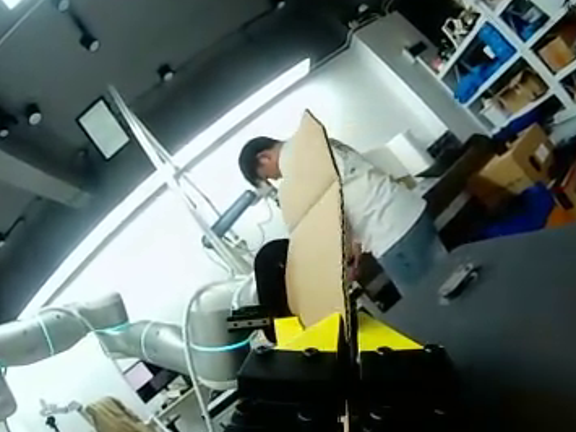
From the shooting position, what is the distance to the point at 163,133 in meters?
3.389

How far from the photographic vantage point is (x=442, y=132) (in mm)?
3304

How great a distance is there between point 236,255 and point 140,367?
225.4 centimetres

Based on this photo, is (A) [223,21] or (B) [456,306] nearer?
(B) [456,306]

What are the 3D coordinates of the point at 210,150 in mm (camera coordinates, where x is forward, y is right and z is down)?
(3498, -833, -673)

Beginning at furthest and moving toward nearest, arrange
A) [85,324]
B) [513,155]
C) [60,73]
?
[60,73] → [513,155] → [85,324]

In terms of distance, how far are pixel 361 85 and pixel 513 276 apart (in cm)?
355.0

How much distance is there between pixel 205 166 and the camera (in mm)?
3477

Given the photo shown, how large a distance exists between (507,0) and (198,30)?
8.978 feet

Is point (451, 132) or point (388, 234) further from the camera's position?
point (451, 132)

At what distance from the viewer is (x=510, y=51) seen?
210.8 centimetres

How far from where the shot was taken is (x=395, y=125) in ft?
11.475

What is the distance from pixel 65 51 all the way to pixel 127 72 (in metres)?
0.777

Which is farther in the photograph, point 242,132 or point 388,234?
point 242,132

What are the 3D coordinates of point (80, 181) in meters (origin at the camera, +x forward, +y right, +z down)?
(3.135, -2.227, -0.307)

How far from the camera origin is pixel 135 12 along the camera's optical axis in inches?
85.15

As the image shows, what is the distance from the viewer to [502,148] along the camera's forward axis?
6.134 feet

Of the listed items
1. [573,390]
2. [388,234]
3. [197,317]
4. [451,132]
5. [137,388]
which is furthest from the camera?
[451,132]

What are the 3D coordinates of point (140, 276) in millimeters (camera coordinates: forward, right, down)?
(3335, -1568, 655)

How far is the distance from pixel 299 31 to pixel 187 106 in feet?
4.959

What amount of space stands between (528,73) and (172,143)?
3453 millimetres

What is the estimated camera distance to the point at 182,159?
319.9 cm

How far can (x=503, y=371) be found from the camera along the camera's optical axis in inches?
11.43
